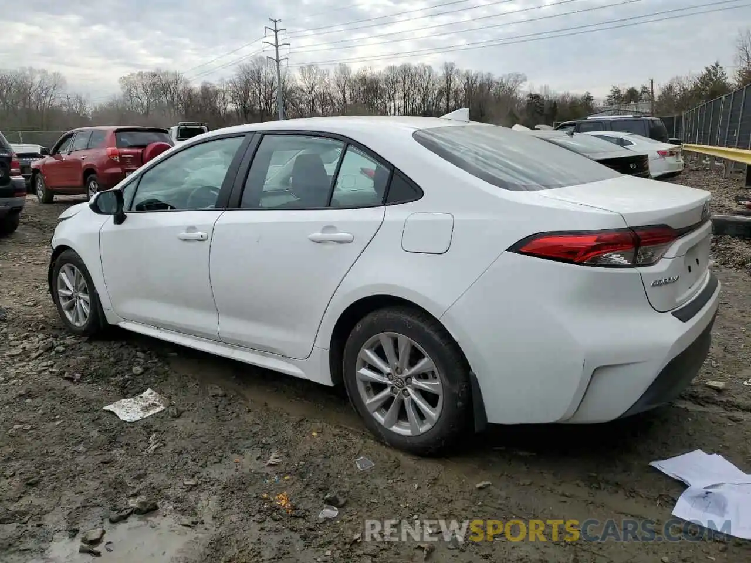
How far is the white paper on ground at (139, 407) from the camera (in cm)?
358.8
